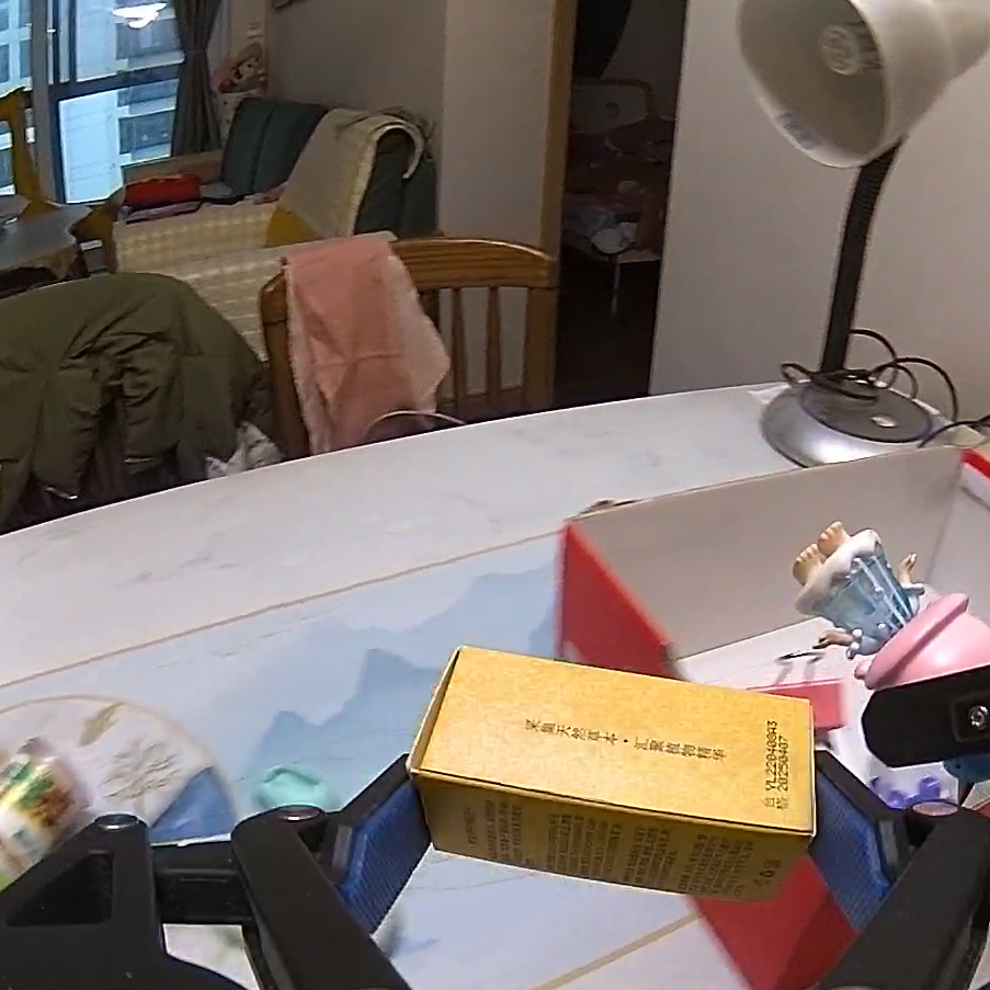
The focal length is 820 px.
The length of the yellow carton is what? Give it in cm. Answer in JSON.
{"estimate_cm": 6}
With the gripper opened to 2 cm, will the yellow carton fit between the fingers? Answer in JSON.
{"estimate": false}
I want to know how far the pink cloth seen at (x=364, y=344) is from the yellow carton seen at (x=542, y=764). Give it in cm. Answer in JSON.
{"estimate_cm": 110}
